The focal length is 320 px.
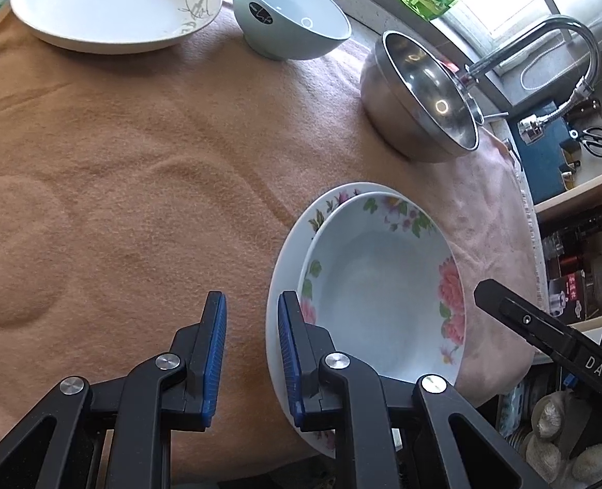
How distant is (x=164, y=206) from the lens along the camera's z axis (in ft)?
0.56

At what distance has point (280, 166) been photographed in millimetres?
224

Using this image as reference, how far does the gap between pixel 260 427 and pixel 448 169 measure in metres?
0.36

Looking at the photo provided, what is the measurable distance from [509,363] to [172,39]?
55.6 cm

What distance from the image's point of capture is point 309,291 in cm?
17.7

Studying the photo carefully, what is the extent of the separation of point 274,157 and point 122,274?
132 mm

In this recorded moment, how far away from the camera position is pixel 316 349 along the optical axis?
9.1 centimetres

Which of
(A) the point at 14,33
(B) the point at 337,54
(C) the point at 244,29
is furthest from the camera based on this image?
(B) the point at 337,54

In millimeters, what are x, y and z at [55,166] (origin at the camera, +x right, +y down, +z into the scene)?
(-138, -43, 137)

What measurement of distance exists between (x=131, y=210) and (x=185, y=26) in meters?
0.16

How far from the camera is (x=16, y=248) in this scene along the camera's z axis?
117 mm

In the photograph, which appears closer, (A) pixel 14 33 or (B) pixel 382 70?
(A) pixel 14 33

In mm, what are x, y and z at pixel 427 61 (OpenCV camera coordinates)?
(155, -203, 303)

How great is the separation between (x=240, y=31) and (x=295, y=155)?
0.446 ft

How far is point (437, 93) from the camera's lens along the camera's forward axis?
1.024ft

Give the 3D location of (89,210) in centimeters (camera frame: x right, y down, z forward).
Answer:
(-11.5, -1.7, 14.6)

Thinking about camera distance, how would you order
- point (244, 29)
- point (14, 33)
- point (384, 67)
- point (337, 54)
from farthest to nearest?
point (337, 54), point (384, 67), point (244, 29), point (14, 33)

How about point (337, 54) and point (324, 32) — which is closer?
point (324, 32)

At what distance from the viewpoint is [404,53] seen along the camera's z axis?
288mm

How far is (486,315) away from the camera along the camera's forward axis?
0.35 metres

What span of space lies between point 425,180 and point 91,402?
1.140ft

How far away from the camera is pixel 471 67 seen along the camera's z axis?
15.79 inches

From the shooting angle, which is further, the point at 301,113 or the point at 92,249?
the point at 301,113
